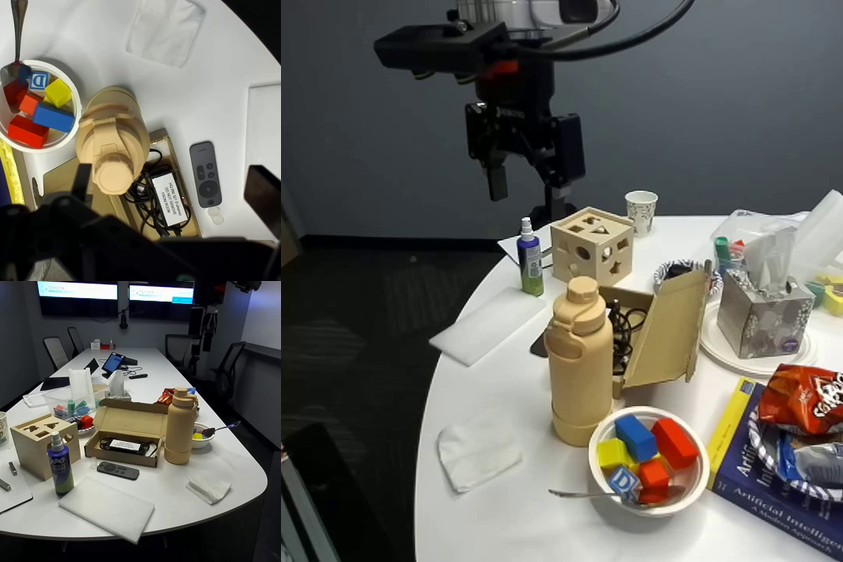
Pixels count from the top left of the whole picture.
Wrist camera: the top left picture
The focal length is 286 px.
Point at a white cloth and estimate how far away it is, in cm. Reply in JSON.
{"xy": [164, 33], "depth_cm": 47.5}
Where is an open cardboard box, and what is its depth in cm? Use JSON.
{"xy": [173, 155], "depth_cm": 53.3}
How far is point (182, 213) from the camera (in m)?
0.533
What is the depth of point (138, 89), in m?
0.513
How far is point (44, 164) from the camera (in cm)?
55.7
